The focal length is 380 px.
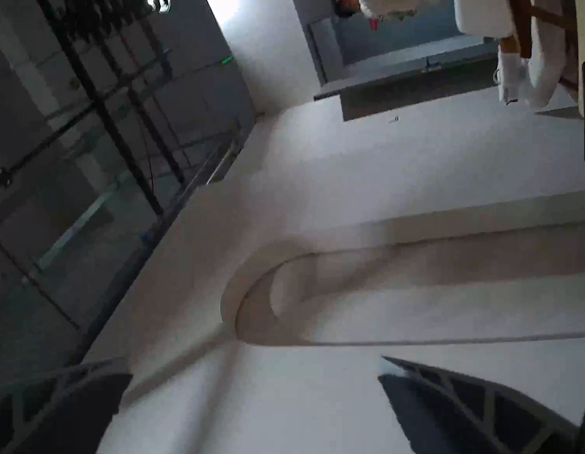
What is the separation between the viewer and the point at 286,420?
4.316 ft

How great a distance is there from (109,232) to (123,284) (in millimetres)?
538

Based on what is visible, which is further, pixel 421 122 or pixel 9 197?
pixel 421 122

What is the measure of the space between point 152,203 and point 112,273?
0.651m

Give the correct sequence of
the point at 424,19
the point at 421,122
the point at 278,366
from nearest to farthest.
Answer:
the point at 278,366, the point at 421,122, the point at 424,19

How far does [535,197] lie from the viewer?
1.749 metres

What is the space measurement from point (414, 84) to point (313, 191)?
7.072 feet

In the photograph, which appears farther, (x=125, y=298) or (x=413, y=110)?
(x=413, y=110)

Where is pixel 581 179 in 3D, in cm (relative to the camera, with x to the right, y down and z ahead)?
(137.7, -23.8, 171.6)

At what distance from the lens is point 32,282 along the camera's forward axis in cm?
202.8

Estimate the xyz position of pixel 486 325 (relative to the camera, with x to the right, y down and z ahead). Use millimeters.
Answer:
(822, 405, 1555)

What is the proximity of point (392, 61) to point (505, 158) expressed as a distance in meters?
4.224

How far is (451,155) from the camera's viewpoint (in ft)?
7.456

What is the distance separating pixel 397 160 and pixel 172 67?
409.7 cm

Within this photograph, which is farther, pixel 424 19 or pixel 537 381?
pixel 424 19

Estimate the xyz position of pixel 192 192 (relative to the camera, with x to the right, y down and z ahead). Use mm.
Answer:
(-882, -321, 3316)

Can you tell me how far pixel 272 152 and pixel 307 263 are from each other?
6.326 feet

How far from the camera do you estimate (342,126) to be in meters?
3.739

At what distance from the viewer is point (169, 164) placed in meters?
4.174

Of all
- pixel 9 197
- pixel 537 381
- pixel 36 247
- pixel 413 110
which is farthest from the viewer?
pixel 413 110

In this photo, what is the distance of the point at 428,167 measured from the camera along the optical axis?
225.4 cm

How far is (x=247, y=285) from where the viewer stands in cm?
222.5

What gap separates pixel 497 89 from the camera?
3235 mm
